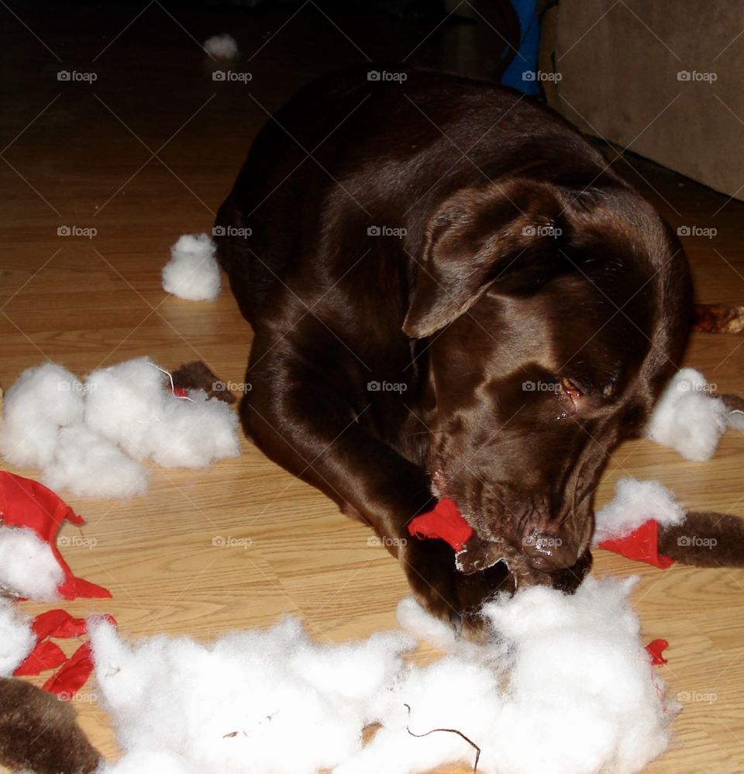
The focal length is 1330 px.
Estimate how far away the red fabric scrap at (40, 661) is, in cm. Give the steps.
Opposite edges: (48, 640), (18, 677)
Physical size ~ 2.9 cm
Apparent size = sqrt((48 - 18)**2 + (677 - 640)**2) = 48 px
Distance from the camera = focal length * physical size / apparent size = 1330 * 2.9 / 48 = 80.4 cm
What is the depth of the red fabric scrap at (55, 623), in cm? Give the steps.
Opposite edges: (32, 628), (85, 623)
Physical size ~ 3.4 cm
Apparent size = sqrt((85 - 32)**2 + (628 - 623)**2) = 53 px
Distance from the camera = focal length * physical size / apparent size = 1330 * 3.4 / 53 = 85.3 cm
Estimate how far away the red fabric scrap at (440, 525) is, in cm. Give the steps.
Opposite edges: (410, 534), (454, 503)
Physical size ~ 3.8 cm
Apparent size = sqrt((454 - 410)**2 + (534 - 503)**2) = 54 px
Distance from the camera = focal length * physical size / apparent size = 1330 * 3.8 / 54 = 93.6 cm
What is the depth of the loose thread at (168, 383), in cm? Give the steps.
Opposite edges: (151, 361), (189, 400)
Physical size ~ 4.6 cm
Apparent size = sqrt((189 - 151)**2 + (400 - 361)**2) = 54 px
Distance from the camera = focal length * physical size / apparent size = 1330 * 4.6 / 54 = 113.3 cm
